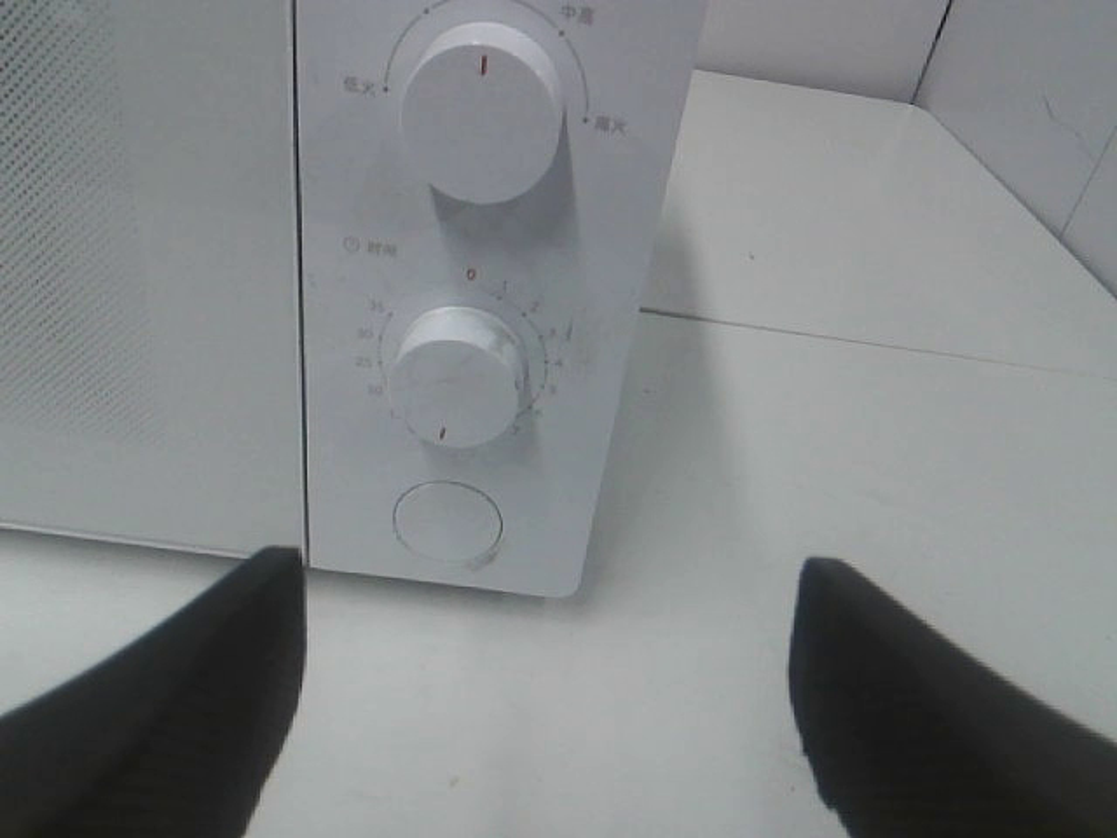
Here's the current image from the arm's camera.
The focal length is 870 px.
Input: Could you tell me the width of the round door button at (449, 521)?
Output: 3.4 cm
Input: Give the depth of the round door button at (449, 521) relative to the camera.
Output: 28.0 cm
